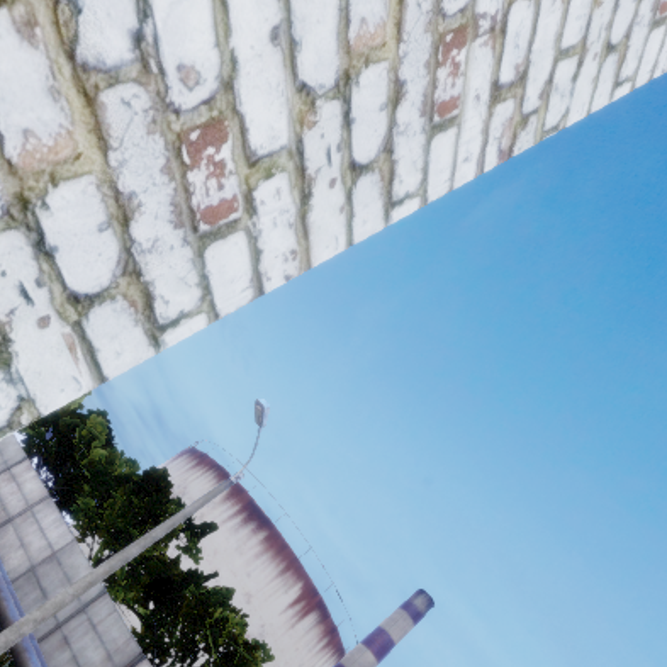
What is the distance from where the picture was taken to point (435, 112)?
2600mm

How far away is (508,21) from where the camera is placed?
2.69 metres

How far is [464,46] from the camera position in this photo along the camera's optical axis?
254 centimetres

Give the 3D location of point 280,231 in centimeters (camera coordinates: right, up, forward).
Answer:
(-23, 41, 222)

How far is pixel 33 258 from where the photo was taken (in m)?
1.53

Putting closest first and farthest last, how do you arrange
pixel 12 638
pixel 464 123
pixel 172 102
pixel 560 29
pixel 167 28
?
pixel 167 28 → pixel 172 102 → pixel 464 123 → pixel 560 29 → pixel 12 638

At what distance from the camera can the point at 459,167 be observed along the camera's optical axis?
9.59 ft

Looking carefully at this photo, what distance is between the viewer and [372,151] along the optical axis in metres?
2.41

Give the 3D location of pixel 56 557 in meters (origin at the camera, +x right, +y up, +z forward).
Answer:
(-10.84, -8.76, 19.29)

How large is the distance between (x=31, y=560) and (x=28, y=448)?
11532mm

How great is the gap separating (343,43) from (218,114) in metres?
0.58

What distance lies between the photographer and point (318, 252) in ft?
8.00

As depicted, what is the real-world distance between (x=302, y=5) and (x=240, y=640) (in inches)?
897

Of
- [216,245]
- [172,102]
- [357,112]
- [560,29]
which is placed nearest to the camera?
[172,102]

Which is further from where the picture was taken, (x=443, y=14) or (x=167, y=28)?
(x=443, y=14)

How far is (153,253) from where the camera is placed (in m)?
1.83

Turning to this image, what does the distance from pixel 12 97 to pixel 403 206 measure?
71.0 inches

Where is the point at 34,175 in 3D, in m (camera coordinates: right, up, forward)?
(-0.84, 0.44, 1.45)

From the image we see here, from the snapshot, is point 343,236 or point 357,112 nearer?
point 357,112

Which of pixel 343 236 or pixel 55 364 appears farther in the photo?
pixel 343 236

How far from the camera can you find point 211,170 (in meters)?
1.86

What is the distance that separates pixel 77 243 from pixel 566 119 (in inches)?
117

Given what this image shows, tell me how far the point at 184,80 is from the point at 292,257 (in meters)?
0.86
